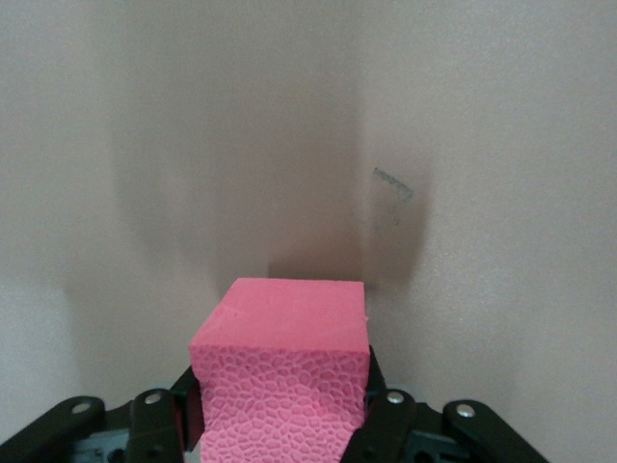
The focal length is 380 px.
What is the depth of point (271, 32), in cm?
15.6
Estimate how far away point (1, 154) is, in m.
0.192
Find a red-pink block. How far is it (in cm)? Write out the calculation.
Position in the image: (280, 354)
Edges: (194, 370), (367, 370)
Span in pixels = 367 - 194 = 173 px
True span: about 5.6 cm
Depth = focal length * true span / span in pixels = 380 * 5.6 / 173 = 12.3 cm
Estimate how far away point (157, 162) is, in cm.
17.9
